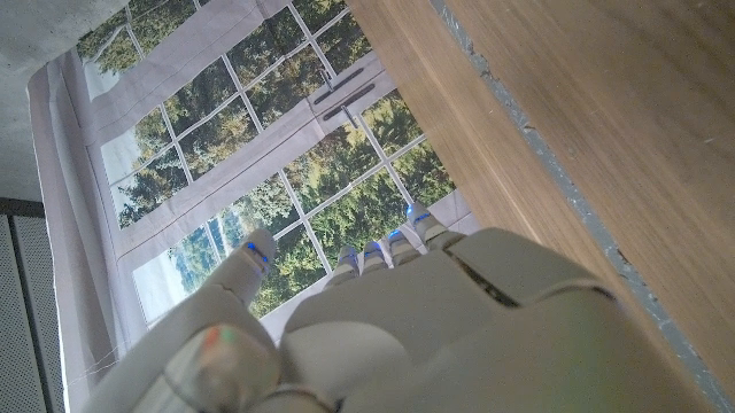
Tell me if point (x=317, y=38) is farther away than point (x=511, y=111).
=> Yes
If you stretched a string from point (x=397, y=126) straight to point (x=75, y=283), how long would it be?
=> 775 mm
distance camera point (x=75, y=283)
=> 572 mm
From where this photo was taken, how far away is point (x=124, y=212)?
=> 608 mm
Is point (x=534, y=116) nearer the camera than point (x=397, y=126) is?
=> Yes
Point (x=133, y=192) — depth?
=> 615 mm
